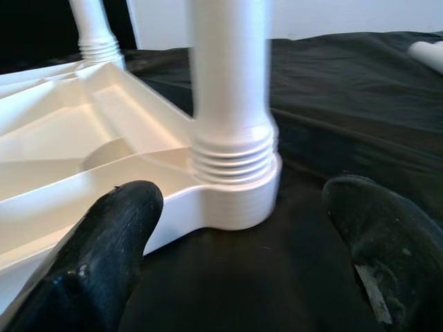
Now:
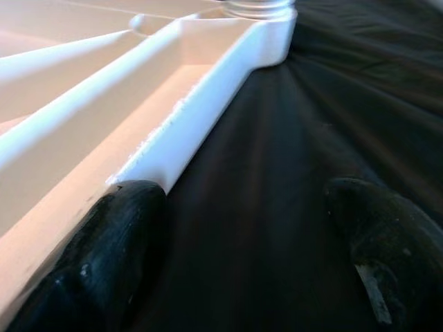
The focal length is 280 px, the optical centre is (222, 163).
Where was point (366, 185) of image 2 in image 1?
on the gripper
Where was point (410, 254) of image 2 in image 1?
on the gripper
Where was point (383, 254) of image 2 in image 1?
on the gripper
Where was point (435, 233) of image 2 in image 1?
on the gripper
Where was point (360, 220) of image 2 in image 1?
on the gripper
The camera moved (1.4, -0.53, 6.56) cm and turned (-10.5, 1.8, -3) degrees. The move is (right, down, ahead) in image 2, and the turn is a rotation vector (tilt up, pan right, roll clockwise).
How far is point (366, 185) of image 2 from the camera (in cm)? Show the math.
Match in image 1: it moves with the camera, so can't triangulate
Depth ≈ 8.1 cm
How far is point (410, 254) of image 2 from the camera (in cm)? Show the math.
Match in image 1: it moves with the camera, so can't triangulate
Depth ≈ 6.1 cm
